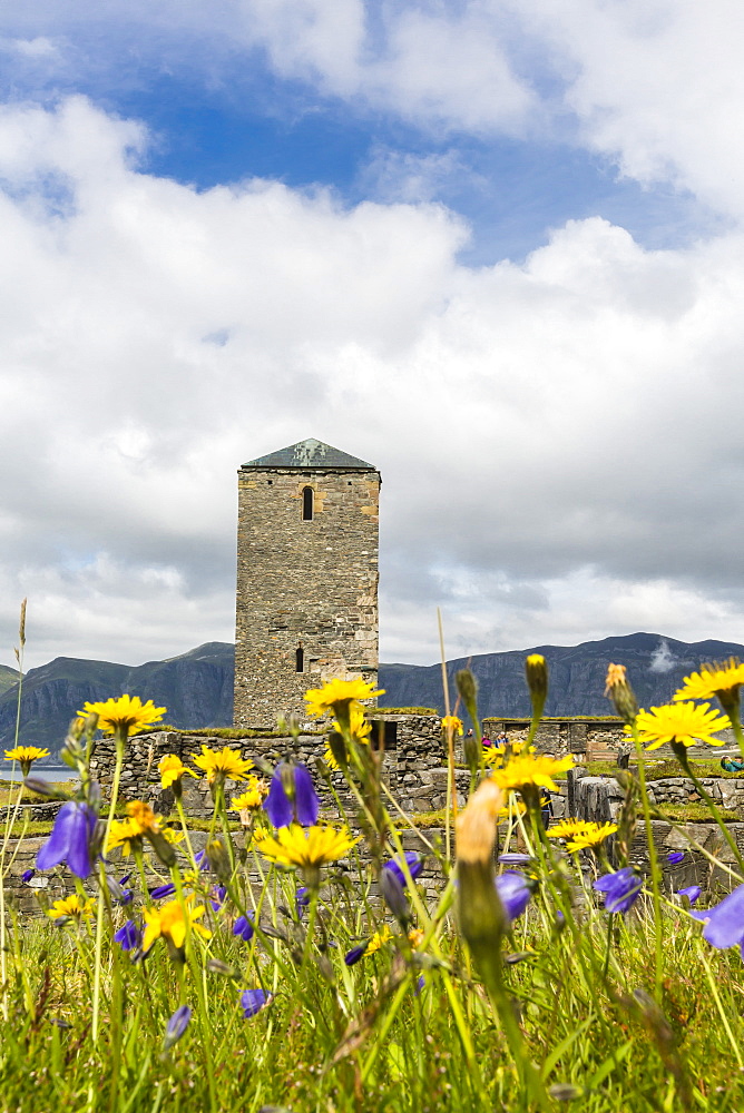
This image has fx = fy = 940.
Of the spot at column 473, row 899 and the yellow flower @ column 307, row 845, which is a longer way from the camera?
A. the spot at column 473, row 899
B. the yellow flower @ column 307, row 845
B

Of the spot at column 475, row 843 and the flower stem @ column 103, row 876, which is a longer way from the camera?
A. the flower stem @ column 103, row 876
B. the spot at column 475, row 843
A

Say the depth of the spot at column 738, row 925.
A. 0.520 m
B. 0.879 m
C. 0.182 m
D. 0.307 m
D

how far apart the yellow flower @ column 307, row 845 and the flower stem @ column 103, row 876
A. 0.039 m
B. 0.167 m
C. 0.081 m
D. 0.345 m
C

